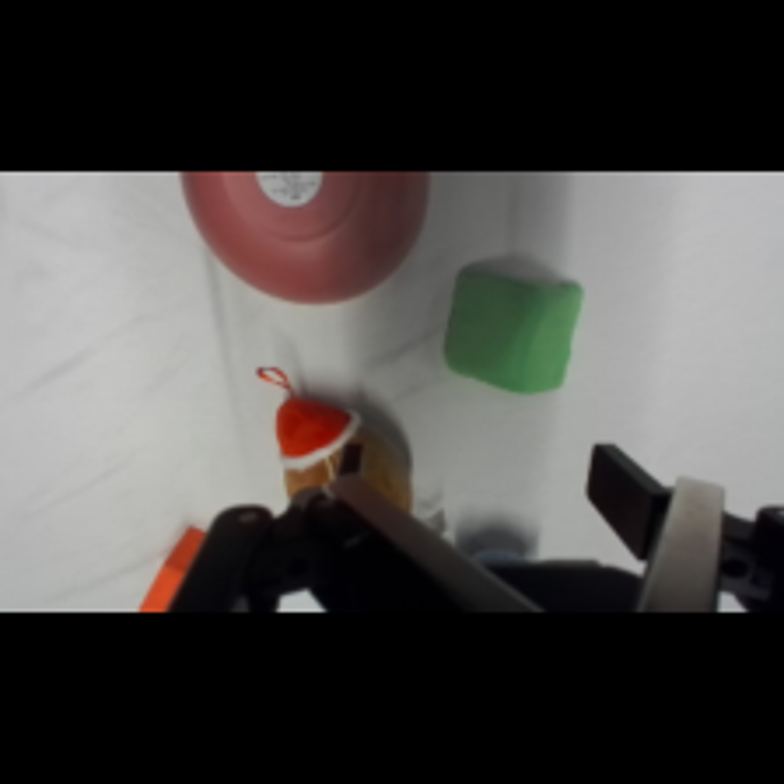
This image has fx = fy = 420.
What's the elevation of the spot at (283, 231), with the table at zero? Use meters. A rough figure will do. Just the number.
0.06
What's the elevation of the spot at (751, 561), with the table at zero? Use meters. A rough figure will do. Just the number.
0.25
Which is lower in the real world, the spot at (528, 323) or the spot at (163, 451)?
spot at (163, 451)
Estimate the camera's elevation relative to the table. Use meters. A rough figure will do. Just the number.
0.34
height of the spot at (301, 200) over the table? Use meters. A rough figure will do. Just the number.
0.06
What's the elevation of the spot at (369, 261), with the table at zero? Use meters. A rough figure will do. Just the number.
0.04
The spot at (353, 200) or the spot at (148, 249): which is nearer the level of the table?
spot at (148, 249)
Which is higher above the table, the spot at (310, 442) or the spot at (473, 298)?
spot at (310, 442)
